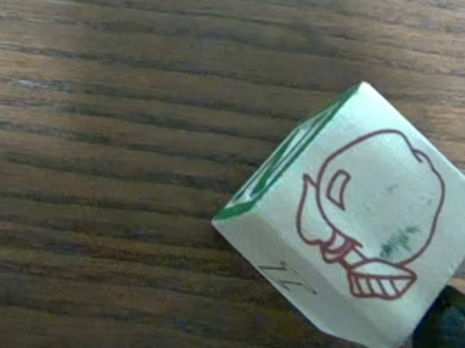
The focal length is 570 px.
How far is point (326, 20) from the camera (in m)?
0.128
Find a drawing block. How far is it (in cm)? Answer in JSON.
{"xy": [353, 219], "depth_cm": 8.6}
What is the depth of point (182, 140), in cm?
11.6
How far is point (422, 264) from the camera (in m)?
0.086
